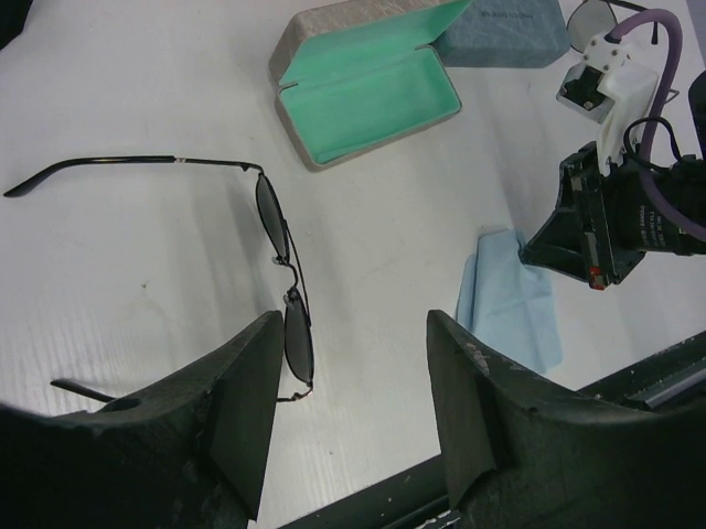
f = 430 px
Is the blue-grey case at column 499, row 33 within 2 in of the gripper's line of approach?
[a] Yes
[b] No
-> b
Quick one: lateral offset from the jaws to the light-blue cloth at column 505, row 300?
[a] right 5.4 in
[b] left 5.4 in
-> a
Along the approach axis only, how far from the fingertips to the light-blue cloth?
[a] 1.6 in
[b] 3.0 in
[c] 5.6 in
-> c
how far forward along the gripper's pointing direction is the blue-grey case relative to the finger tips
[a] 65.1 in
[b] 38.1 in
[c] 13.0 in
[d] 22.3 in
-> c
